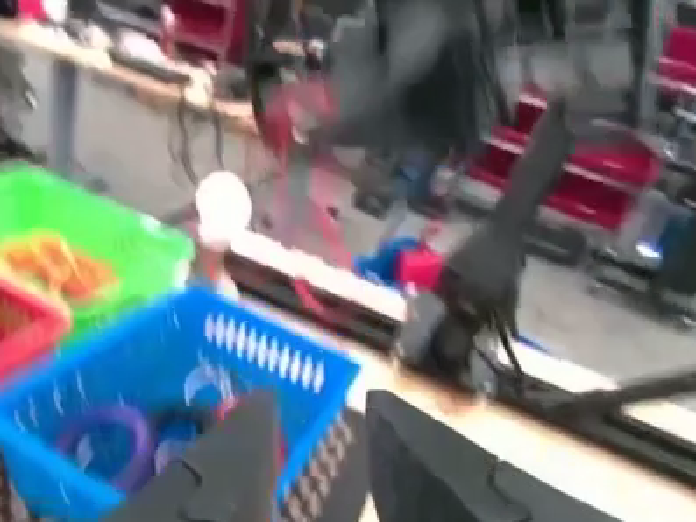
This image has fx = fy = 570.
how much left or right till im lined up with the green basket @ (27, 200)
Give it in inches. Use signs: + is right. Answer: -7.3
Which direction, left or right, aligns the end effector with the blue basket @ (128, 366)? Answer: left
Does the TCP fall short of the green basket @ (27, 200) after 26 inches along its heading? Answer: Nope.
What forward distance along the gripper's axis separates the fingertips from the blue basket @ (128, 366) (inches)? Answer: 6.6
